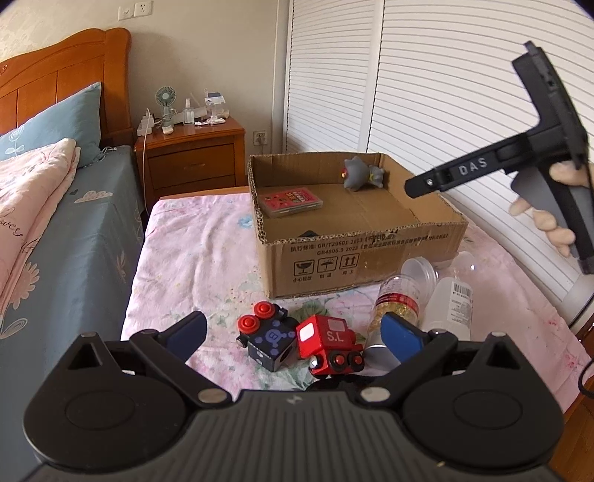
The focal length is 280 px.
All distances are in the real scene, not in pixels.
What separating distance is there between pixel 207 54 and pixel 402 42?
3.320 ft

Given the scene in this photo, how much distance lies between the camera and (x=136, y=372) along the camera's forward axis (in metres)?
0.078

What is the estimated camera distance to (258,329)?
0.230 metres

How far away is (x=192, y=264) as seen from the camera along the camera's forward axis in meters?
0.327

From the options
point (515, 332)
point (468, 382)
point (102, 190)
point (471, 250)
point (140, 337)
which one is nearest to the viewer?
point (468, 382)

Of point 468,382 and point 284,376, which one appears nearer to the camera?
point 468,382

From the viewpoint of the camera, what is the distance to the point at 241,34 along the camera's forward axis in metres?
1.105

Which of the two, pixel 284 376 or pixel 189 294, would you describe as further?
pixel 189 294

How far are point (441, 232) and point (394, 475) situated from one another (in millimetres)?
297

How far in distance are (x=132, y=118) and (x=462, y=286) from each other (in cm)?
146.4

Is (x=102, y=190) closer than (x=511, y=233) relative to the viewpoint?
No

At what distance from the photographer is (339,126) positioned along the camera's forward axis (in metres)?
1.001

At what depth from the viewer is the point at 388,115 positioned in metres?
0.723

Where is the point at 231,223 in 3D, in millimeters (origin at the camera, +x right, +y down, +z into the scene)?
(-92, -38, 401)

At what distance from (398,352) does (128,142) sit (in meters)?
1.308

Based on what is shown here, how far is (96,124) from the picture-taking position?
839mm

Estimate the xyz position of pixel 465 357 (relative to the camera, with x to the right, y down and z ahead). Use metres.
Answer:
(0.061, 0.039, 0.079)

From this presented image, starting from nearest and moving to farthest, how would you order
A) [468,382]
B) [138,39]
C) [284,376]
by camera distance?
1. [468,382]
2. [284,376]
3. [138,39]

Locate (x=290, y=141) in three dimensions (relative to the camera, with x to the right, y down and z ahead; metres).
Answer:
(-0.023, -0.609, 1.480)

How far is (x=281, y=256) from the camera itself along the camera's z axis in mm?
252

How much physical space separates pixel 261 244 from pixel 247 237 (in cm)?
13.6

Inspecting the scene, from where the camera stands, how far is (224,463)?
0.127 feet

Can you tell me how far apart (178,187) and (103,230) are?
1.999 ft
